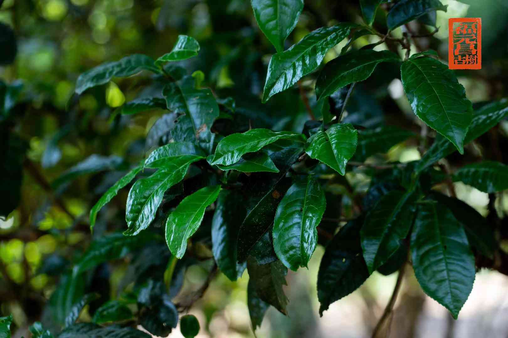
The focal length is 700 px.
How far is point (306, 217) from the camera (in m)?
0.591
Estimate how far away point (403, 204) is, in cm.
70.8
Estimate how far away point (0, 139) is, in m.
0.952
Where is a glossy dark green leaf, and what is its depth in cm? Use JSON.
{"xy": [442, 257], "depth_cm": 66.9}
